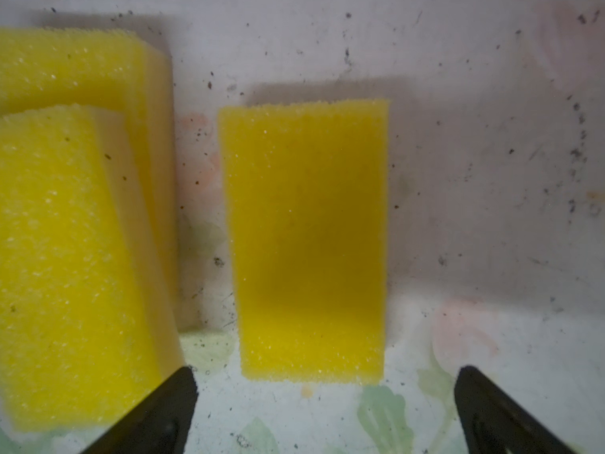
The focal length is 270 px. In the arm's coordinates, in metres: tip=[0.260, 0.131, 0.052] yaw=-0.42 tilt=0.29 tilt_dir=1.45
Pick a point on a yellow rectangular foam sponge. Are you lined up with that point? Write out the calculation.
Yellow rectangular foam sponge: at (302, 154)
Spot straight below the gripper: (332, 340)
Gap right in the image ≈ -0.012 m
Gap up in the image ≈ 0.073 m
Image right, in the arm's axes = (cos(yaw), sin(yaw)) = (cos(-0.42), sin(-0.42)) = (0.913, -0.408)
Image up, in the arm's axes = (-sin(yaw), cos(yaw)) = (0.408, 0.913)
Move = gap right · image right + gap up · image up = -0.012 · (0.913, -0.408) + 0.073 · (0.408, 0.913) = (0.019, 0.072) m
New position = tip + move = (0.260, 0.131) + (0.019, 0.072) = (0.279, 0.203) m
Length of the move = √(0.019² + 0.072²) = 0.074 m
Lined up (within 0.02 m)? 0.074 ≥ 0.02, so no
